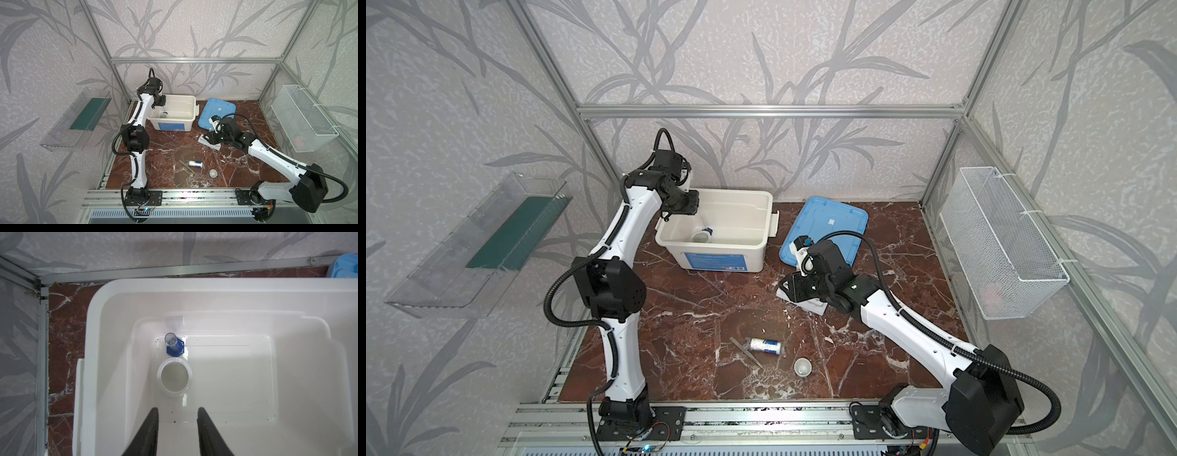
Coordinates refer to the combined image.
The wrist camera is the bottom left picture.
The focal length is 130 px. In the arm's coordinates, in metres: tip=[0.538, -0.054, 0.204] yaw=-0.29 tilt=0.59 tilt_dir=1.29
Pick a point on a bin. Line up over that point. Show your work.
Bin: at (193, 288)
Going straight down, the gripper lands at: (177, 379)
Error right in the picture: about 0.016 m
Error up in the picture: about 0.102 m
Picture right, in the arm's axes = (cos(yaw), sin(yaw)) = (cos(-0.29), sin(-0.29)) = (0.958, -0.286)
Picture up, in the arm's axes = (-sin(yaw), cos(yaw)) = (0.286, 0.958)
Move = error right * picture right + error up * picture up = 0.016 * (0.958, -0.286) + 0.102 * (0.286, 0.958) = (0.044, 0.093) m
Goal = tip + move = (0.538, -0.054) + (0.044, 0.093) = (0.582, 0.039) m
Length of the move = sqrt(0.044^2 + 0.093^2) = 0.103 m
Lined up before the move (within 0.02 m)? 0.103 >= 0.02, so no
